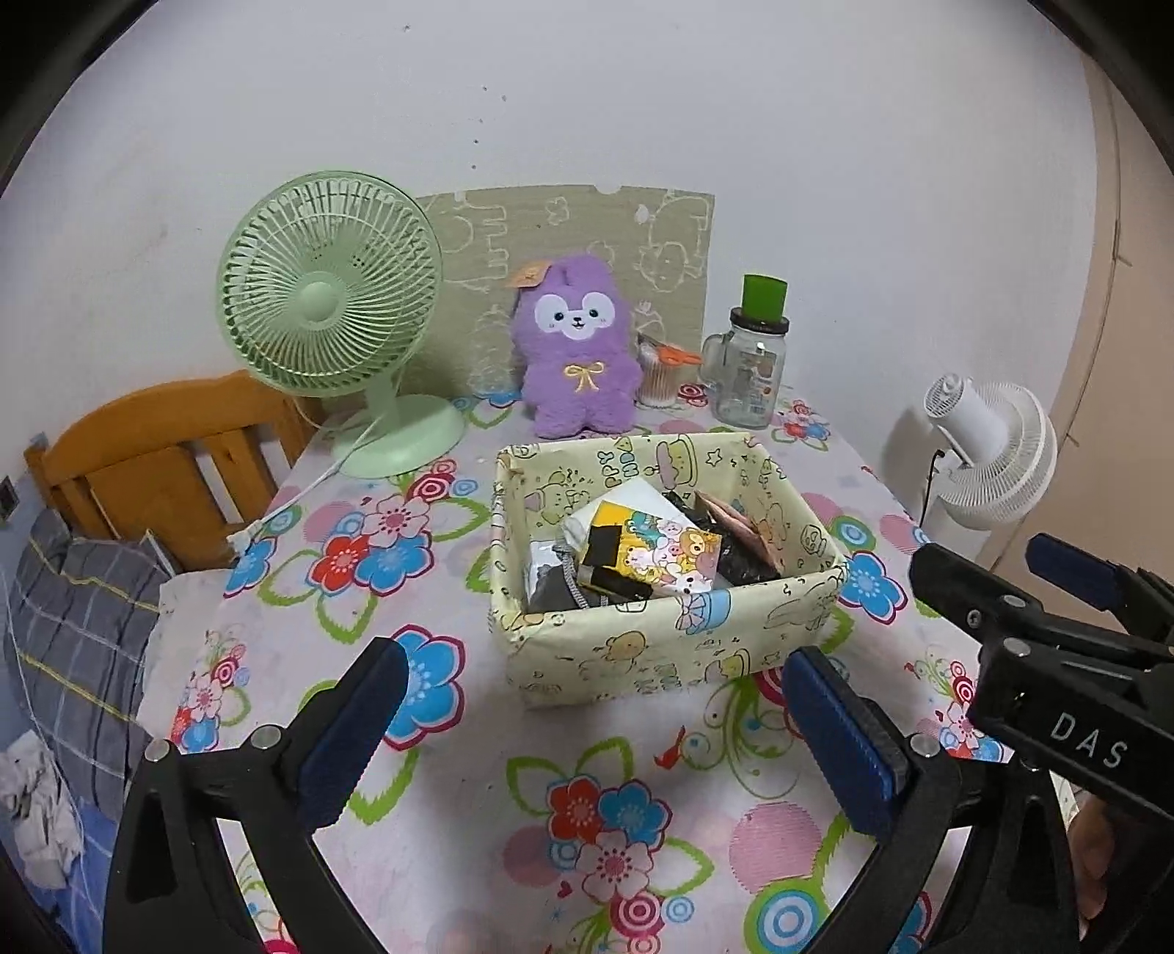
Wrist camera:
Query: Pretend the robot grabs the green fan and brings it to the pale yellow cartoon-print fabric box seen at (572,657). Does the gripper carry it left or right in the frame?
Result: right
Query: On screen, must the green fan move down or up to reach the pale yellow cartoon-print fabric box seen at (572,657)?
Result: down
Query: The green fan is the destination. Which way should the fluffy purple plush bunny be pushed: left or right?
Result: left
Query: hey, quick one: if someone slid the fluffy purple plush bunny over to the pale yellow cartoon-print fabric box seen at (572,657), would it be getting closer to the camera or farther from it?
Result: closer
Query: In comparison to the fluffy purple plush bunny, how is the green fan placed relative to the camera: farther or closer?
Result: closer
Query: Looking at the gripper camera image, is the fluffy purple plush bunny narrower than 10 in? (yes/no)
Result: yes
